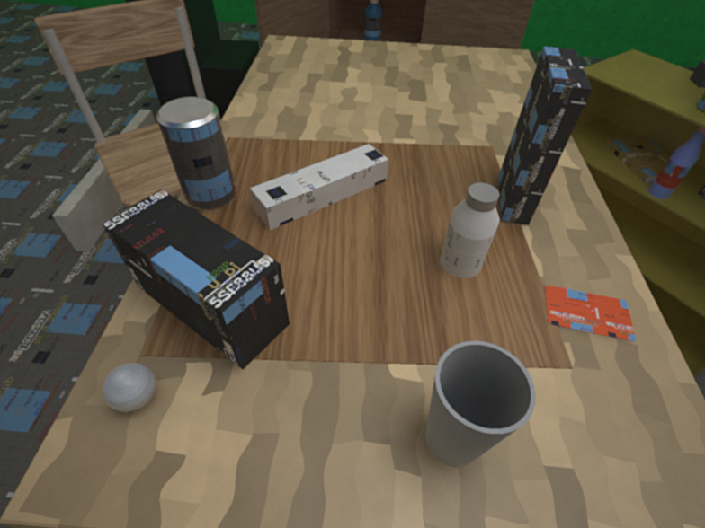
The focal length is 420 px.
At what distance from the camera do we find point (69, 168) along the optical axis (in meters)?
2.107

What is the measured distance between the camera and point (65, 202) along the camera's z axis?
64.25 inches

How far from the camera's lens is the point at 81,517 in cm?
30.8

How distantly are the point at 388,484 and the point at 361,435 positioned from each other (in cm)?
4.3

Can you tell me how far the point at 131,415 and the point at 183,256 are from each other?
0.145 meters

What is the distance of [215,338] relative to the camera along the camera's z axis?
379 millimetres

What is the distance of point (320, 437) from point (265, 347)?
0.102 metres

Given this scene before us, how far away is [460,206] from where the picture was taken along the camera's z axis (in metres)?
0.425

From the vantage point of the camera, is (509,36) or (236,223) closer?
(236,223)

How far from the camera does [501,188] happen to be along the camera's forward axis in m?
0.563

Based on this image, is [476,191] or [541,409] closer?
[541,409]

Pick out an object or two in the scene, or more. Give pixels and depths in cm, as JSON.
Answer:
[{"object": "bottle", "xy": [470, 232], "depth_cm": 41.9}, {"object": "box", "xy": [202, 275], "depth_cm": 34.2}, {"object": "card", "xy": [589, 312], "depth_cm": 44.1}]

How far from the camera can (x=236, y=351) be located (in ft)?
1.192

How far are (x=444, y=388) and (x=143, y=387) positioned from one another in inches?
9.70

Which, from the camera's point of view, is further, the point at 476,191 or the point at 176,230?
the point at 476,191

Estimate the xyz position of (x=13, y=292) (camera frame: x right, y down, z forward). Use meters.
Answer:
(-1.291, 0.108, 1.586)

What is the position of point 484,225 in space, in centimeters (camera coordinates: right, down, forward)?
(13.1, -3.8, 41.4)

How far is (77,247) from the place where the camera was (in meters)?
1.715
